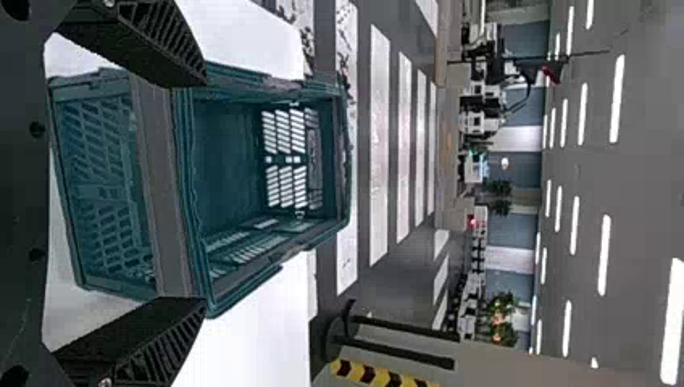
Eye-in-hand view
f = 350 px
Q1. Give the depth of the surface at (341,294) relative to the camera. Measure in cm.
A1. About 279.5 cm

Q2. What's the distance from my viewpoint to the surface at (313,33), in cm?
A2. About 220.8 cm

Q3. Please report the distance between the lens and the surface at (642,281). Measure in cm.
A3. About 398.6 cm

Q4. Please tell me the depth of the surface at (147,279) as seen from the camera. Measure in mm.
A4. About 301 mm

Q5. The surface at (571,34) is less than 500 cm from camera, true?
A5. No

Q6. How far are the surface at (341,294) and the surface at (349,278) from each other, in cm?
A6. About 16.9 cm

